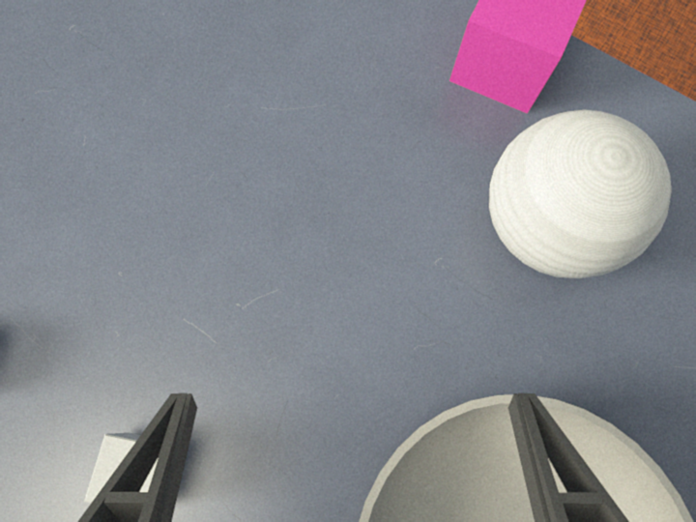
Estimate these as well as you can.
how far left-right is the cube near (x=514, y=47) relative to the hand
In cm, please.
right 7 centimetres

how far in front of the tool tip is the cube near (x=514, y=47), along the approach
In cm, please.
around 17 centimetres

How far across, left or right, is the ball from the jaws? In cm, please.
right 8 centimetres

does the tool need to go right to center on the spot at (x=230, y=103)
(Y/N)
N

